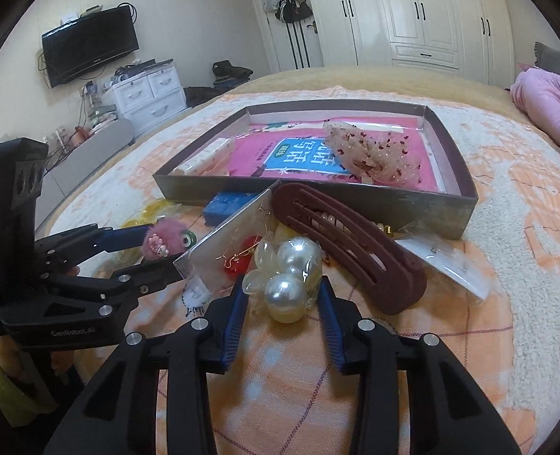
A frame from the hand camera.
- Of the shallow brown box at (463, 206) and the white dresser at (149, 92), which has the smaller depth?
- The shallow brown box
- Less than 8.9 centimetres between the lens and point (429, 171)? (yes/no)
- No
- Can you estimate how far the white dresser at (149, 92) is from the bagged pearl ornament at (288, 279) in centimeters?
- Approximately 168.5 centimetres
- Say the depth of the speckled bow at (369, 151). In centimeters, please.
- Approximately 16.8 centimetres
